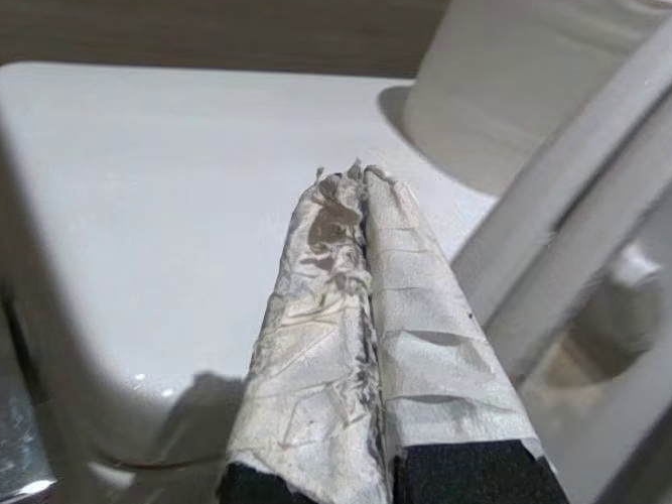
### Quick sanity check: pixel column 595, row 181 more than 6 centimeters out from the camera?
Yep.

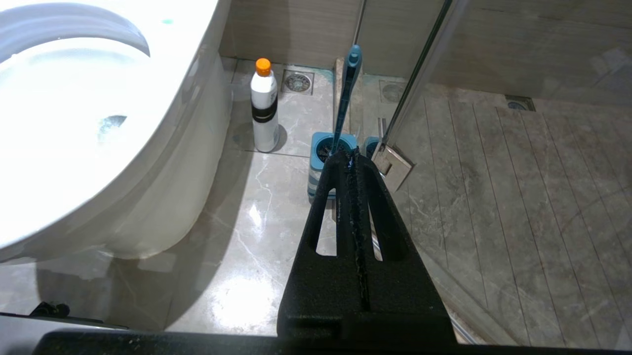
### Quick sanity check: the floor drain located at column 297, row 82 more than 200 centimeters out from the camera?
Nope.

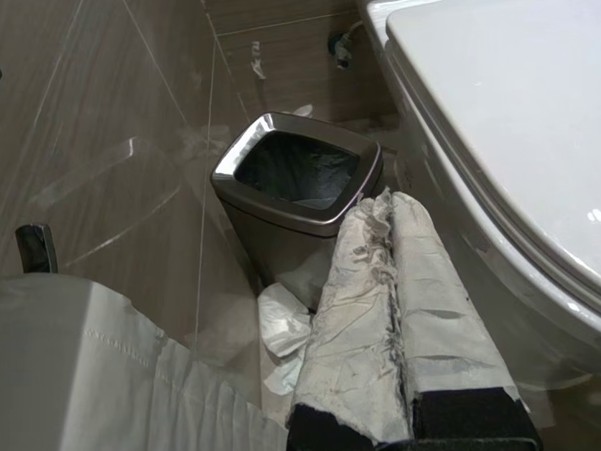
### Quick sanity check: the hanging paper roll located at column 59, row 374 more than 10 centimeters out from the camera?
Yep.

